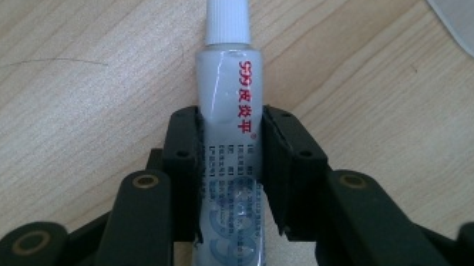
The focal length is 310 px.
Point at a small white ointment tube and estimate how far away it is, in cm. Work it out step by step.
Position in the image: (231, 137)
Opposite edges: (202, 139), (261, 139)
Span in pixels = 261 - 202 = 59 px
Actual span ≈ 1.7 cm
Distance = focal length · actual span / span in pixels = 310 · 1.7 / 59 = 8.9 cm
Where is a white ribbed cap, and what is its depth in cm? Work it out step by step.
Position in the image: (227, 17)
Opposite edges: (207, 19), (248, 19)
Span in pixels = 248 - 207 = 41 px
Actual span ≈ 1.2 cm
Distance = focal length · actual span / span in pixels = 310 · 1.2 / 41 = 9.1 cm
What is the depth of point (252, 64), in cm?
8.4
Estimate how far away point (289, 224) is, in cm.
7.8
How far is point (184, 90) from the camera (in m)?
0.11
